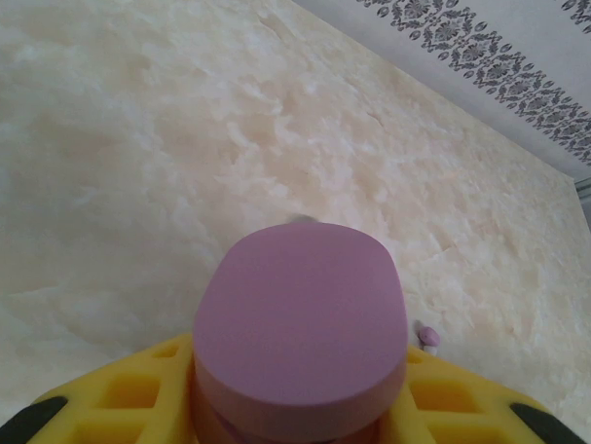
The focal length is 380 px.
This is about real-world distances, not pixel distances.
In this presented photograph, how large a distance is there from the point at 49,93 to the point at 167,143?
0.082 meters

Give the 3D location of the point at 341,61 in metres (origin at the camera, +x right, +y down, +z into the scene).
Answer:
(0.055, -0.192, 0.458)

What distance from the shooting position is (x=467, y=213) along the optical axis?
511mm

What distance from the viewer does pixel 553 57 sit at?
54.2 cm

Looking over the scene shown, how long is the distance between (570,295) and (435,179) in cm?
32.8

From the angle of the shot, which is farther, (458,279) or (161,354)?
(458,279)

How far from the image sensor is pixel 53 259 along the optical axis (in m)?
0.218

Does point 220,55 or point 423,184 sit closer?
point 220,55

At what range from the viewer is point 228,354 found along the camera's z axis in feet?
0.202

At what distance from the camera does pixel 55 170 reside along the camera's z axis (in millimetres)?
234

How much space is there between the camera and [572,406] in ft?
1.643

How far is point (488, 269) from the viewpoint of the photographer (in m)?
0.494

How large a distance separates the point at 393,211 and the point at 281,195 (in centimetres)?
14.7

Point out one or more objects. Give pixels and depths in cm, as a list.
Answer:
- pink charging case (301,315): 6.8 cm
- marbled worktop (126,129): 27.1 cm

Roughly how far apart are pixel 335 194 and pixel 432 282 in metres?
0.150

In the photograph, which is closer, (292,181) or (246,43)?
(292,181)

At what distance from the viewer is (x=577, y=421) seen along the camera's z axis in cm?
49.6

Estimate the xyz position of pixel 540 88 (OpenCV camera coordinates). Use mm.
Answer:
(378, -207, 594)
